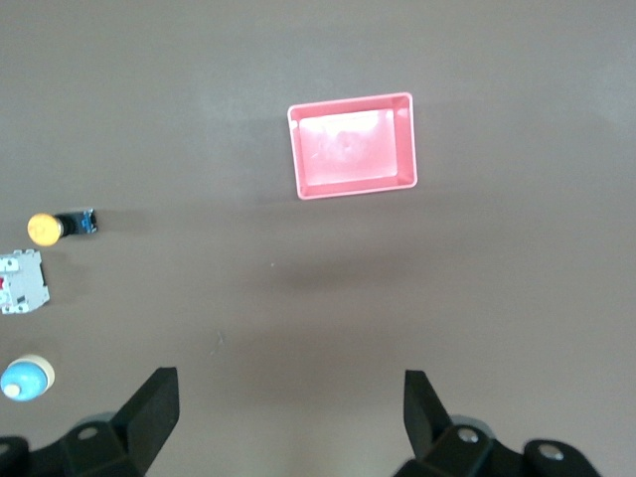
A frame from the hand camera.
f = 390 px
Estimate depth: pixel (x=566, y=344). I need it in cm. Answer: 58.7 centimeters
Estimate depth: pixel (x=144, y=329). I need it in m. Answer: 0.569 meters
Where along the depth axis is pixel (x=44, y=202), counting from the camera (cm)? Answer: 52.5 centimeters
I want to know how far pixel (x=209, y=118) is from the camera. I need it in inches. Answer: 19.9 inches
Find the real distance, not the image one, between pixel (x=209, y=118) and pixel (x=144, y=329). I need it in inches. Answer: 12.6 inches
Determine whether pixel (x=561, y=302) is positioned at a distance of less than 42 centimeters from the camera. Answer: Nope
